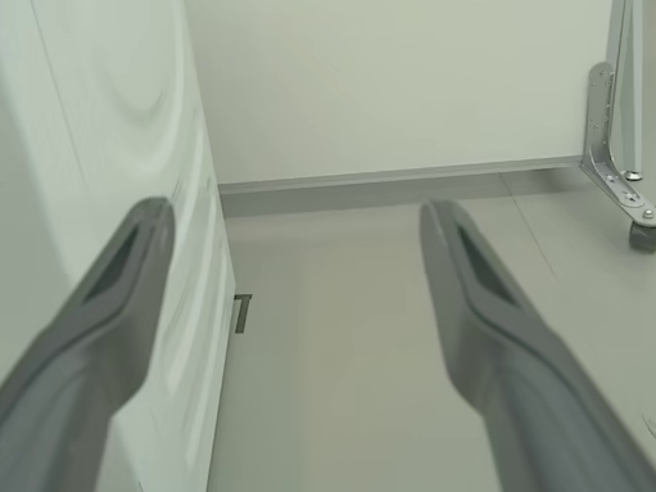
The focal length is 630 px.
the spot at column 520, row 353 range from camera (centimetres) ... 9
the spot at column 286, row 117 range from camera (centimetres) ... 107
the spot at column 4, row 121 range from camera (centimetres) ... 31
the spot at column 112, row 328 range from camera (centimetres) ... 8
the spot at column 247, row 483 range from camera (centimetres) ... 70
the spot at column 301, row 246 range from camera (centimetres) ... 114
